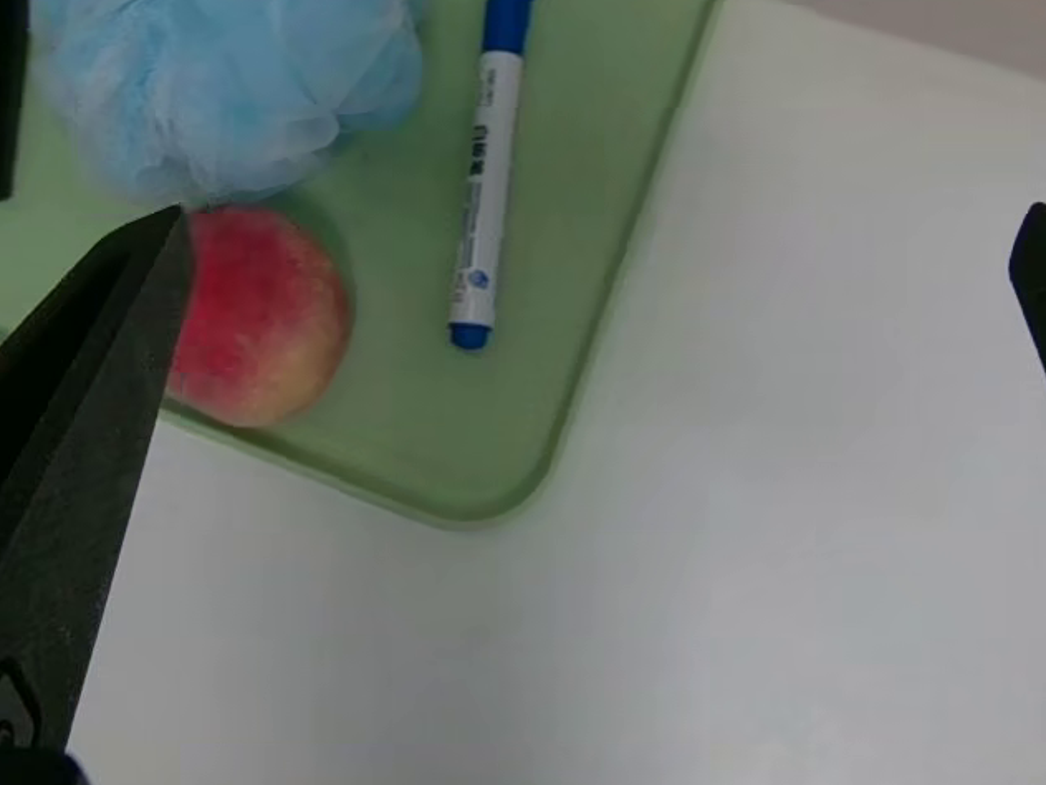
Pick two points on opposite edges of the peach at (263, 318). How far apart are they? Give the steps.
Real span: about 6.9 cm
Endpoints: (251, 426), (276, 214)
Span in pixels = sqrt((276 - 251)^2 + (426 - 214)^2) = 213 px
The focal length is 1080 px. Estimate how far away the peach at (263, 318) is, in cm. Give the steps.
Distance = focal length * real span / span in pixels = 1080 * 6.9 / 213 = 35.0 cm
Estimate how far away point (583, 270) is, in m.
0.39
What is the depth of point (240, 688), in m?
0.38
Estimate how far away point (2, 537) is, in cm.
7.6
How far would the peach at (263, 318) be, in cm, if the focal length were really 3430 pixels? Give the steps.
Distance = focal length * real span / span in pixels = 3430 * 6.9 / 213 = 111.1 cm
